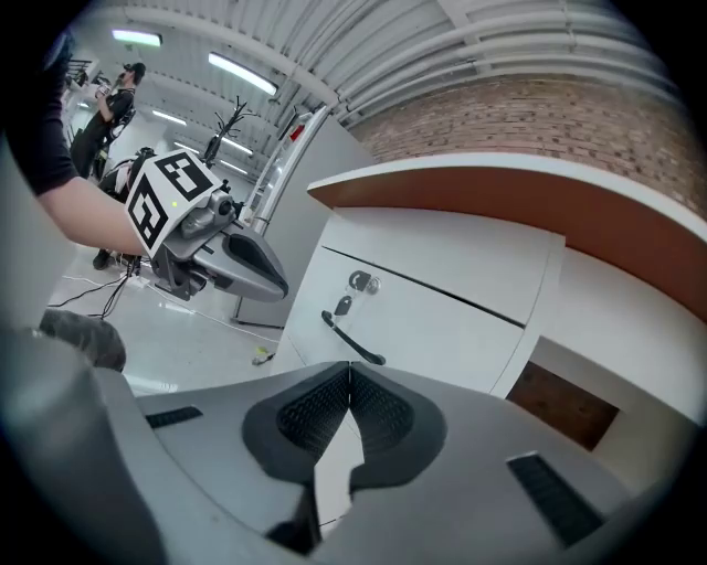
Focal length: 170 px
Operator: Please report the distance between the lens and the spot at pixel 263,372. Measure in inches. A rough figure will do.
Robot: Roughly 28 in from the viewpoint.
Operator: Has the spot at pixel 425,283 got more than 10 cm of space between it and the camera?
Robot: yes
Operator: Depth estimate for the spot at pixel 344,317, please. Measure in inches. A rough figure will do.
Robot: The depth is 9 in.
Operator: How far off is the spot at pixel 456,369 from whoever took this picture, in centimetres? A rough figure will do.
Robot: The camera is 12 cm from the spot at pixel 456,369.
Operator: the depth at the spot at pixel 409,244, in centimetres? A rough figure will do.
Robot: Around 18 cm.
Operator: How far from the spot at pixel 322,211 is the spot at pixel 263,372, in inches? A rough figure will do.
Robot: I get 40 in.
